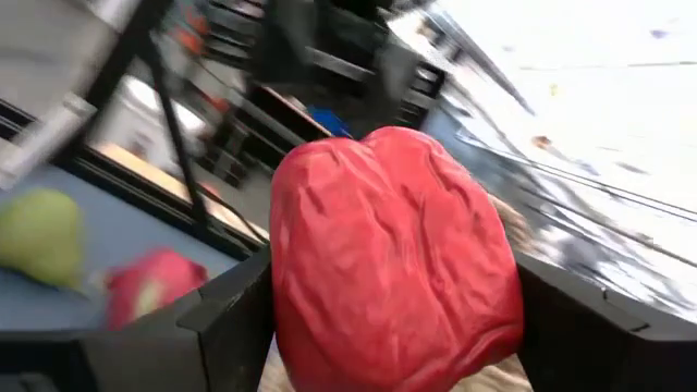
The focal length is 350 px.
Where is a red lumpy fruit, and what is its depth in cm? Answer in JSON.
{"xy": [393, 250], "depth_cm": 8.7}
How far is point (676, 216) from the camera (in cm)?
390.1
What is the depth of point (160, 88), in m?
0.50
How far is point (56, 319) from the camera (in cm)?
31.2
